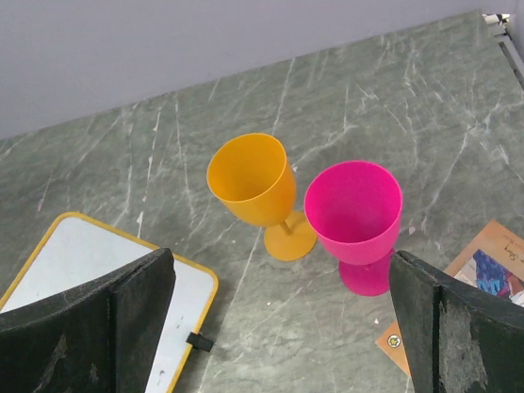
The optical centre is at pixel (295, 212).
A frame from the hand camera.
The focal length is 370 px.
Find the displacement vector from the gripper fingertips to the colourful printed booklet, in cm, with components along the camera axes, x right, y down, z forward.
(23.0, 3.9, 26.0)
